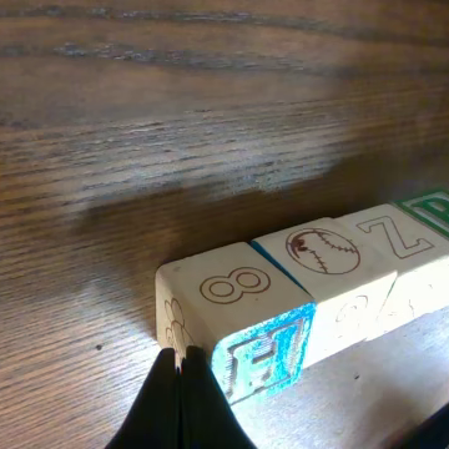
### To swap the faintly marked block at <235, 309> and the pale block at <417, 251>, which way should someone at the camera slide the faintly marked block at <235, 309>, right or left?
Right.

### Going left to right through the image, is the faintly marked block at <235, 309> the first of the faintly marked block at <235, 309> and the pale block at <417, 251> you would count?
Yes.

